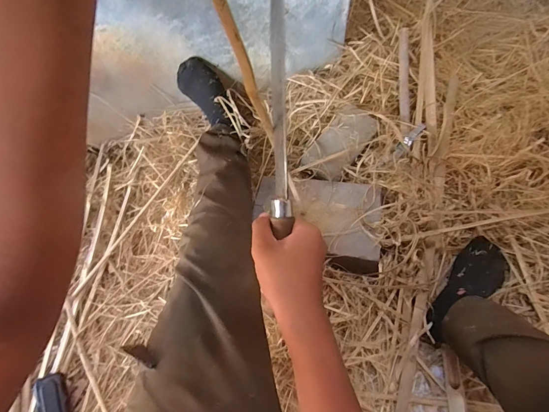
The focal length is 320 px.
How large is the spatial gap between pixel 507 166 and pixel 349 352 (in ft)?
1.638

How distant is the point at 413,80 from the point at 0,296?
2.965 ft

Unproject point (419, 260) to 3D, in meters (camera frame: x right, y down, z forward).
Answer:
(0.298, 0.111, 0.654)

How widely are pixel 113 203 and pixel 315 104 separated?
23.50 inches

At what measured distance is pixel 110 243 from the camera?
0.817m

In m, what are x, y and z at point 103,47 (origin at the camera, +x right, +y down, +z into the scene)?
(-0.373, -0.345, 0.704)

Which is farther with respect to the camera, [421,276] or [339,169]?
[339,169]

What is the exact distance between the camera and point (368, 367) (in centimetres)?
64.3

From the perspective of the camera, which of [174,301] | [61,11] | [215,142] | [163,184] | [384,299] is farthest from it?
[163,184]

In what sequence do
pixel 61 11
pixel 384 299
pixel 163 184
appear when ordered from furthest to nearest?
pixel 163 184
pixel 384 299
pixel 61 11

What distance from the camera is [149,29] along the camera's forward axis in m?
0.694

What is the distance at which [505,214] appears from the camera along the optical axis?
624 mm

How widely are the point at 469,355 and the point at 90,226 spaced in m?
0.872

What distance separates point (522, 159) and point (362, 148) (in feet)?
1.052

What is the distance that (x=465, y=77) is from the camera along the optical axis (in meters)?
0.815

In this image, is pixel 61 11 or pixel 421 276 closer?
pixel 61 11

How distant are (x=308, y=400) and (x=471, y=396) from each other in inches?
20.95

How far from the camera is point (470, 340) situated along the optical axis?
493 millimetres

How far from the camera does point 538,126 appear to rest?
64.7 centimetres

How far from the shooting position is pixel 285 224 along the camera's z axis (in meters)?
0.344

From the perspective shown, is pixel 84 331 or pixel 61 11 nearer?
pixel 61 11

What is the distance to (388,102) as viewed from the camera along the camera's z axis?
0.837 meters

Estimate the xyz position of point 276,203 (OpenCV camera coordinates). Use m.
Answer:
(0.003, -0.002, 0.349)
